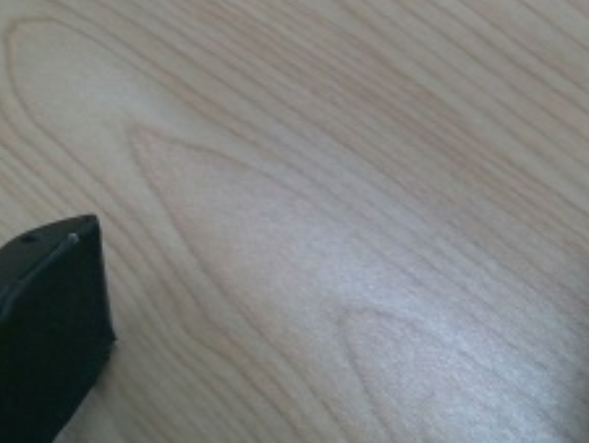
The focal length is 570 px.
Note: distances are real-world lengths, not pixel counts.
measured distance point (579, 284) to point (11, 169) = 11 cm
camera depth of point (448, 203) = 11 cm
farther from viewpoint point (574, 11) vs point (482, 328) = point (574, 11)
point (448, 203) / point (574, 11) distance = 6 cm
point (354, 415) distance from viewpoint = 9 cm
